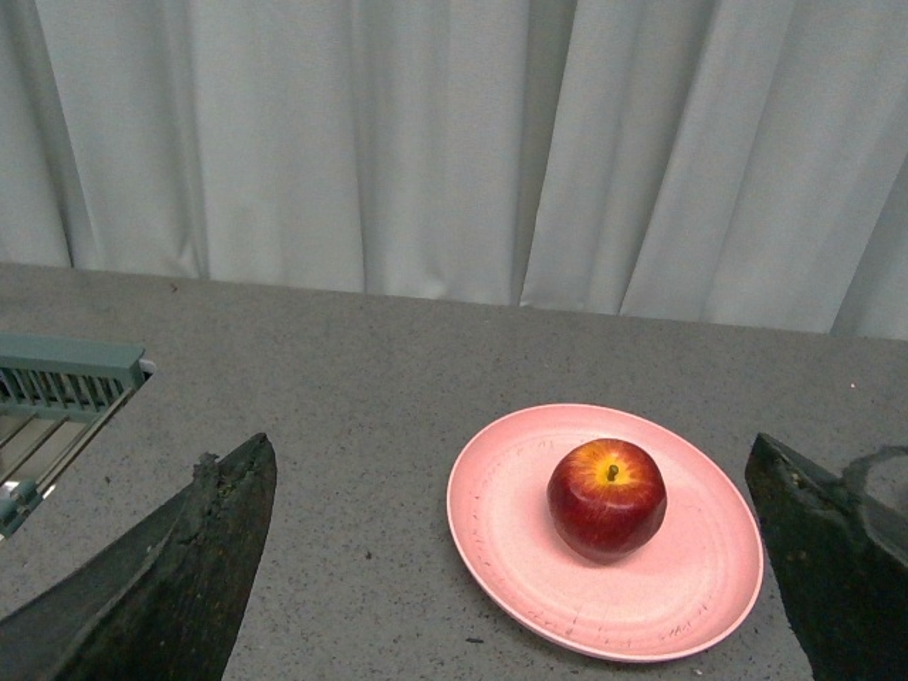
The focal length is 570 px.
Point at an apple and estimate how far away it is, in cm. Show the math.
Location: (606, 488)
Edge pixels: (580, 445), (633, 551)
Size in pixels = sqrt((633 - 580)^2 + (551 - 445)^2) = 119 px
Physical size: about 7.7 cm
Distance = focal length * physical size / size in pixels = 570 * 7.7 / 119 = 36.9 cm
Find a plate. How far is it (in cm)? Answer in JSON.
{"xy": [663, 603], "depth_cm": 38.2}
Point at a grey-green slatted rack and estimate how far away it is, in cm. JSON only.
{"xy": [64, 386], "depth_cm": 61.5}
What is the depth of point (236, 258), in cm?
73.6
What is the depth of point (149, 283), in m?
0.75
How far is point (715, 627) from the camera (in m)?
0.35
